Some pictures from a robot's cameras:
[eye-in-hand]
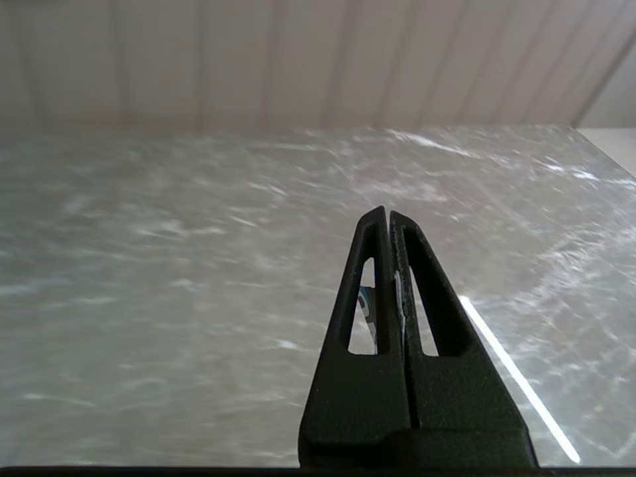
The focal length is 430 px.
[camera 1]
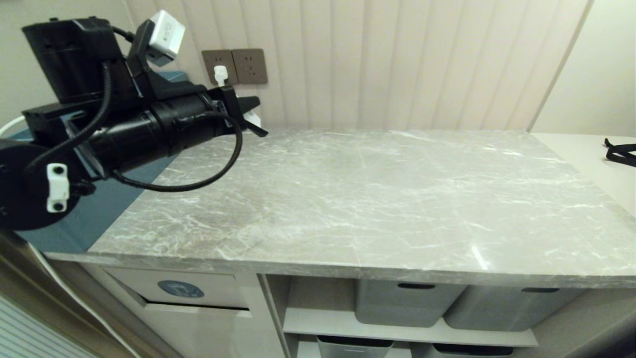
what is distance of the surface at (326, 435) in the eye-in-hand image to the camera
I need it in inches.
2.6
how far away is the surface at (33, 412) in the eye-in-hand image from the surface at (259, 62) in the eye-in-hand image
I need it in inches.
14.6
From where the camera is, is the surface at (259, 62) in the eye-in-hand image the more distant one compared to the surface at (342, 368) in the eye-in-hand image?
yes
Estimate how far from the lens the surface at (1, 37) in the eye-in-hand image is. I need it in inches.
14.6
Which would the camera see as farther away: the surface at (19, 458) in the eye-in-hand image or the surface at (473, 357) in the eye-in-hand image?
surface at (19, 458) in the eye-in-hand image
